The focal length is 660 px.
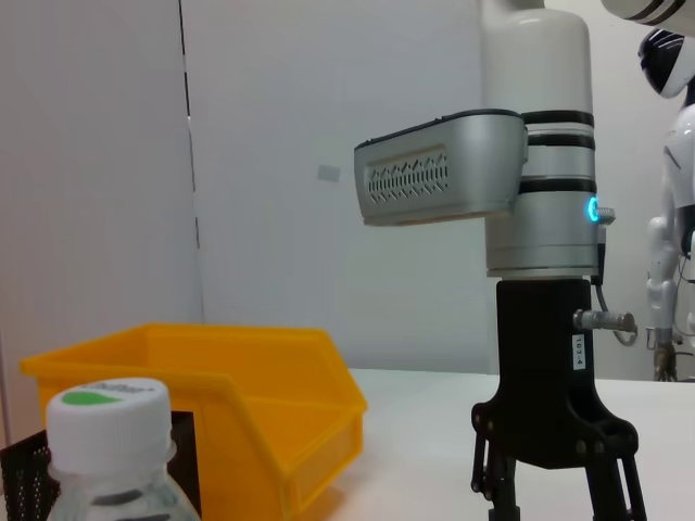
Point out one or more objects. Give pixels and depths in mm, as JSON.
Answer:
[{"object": "yellow bin", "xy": [273, 413], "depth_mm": 548}]

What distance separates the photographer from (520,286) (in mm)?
327

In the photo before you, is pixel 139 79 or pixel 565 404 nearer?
pixel 565 404

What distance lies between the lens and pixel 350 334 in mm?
905

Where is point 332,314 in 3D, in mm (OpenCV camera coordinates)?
(-10, 70, 907)

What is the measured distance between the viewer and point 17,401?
0.580m

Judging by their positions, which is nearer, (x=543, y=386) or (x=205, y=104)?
(x=543, y=386)

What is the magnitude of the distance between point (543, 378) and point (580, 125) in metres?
0.122

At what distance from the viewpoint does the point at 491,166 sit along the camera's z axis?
11.50 inches

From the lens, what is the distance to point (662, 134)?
247.8cm

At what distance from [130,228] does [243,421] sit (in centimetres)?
42.3

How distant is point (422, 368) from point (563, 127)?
24.04 inches

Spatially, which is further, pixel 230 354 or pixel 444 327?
pixel 444 327

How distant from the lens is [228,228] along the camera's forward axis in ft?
3.054

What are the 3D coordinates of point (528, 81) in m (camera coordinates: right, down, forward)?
(0.088, -0.085, 0.313)

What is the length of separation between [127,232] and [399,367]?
391 millimetres

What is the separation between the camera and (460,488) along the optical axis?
0.509 m

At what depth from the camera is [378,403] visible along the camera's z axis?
0.724 meters
